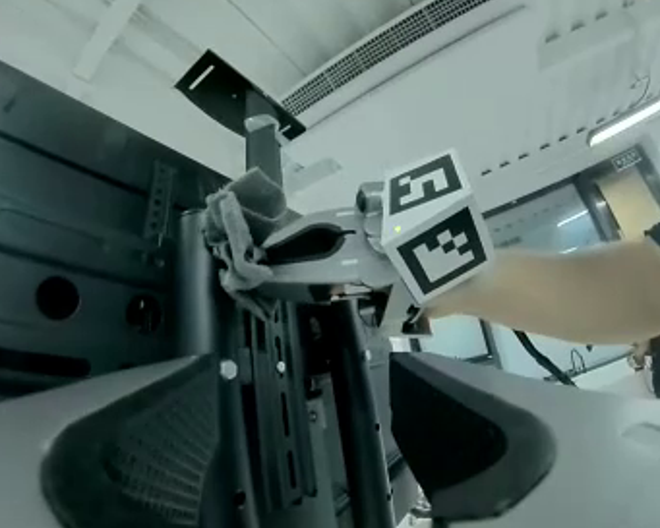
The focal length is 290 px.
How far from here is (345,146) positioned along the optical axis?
181.5 centimetres

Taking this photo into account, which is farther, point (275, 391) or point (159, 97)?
point (159, 97)

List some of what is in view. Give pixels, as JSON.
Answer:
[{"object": "cloth", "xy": [239, 211]}]

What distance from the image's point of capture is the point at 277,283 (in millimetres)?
233

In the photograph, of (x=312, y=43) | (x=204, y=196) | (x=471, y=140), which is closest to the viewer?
(x=204, y=196)

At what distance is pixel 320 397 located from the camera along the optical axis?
39.7 centimetres

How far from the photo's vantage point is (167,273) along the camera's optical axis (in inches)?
9.21

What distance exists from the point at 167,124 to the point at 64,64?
764mm

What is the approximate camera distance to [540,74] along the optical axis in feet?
5.014

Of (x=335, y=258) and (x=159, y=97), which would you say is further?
(x=159, y=97)

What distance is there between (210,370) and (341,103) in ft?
5.498

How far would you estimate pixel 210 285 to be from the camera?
21.8 centimetres

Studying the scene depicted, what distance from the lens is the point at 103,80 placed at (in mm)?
1203

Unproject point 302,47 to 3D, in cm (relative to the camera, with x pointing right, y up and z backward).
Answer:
(-13.6, 120.7, -135.7)

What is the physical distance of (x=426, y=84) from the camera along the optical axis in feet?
4.588

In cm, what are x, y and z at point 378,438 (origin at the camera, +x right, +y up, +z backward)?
(6.2, -21.8, -34.8)

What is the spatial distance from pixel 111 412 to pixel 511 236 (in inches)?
162.47

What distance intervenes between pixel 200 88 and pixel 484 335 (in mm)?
3779
